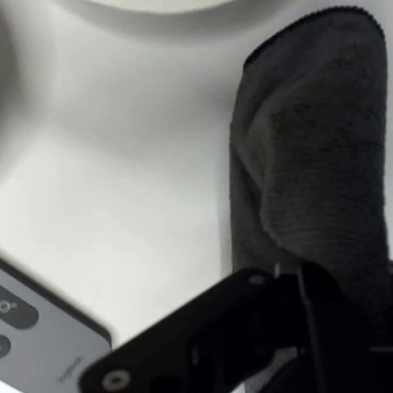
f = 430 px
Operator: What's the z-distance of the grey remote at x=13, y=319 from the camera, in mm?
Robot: 222 mm
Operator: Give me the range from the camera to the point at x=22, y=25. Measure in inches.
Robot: 7.9 in
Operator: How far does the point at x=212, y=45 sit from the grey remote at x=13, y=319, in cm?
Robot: 16.7 cm
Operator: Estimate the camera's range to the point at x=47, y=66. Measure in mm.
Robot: 206 mm
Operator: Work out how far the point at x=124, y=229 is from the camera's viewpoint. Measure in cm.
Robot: 22.8 cm
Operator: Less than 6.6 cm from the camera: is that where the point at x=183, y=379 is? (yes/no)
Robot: no
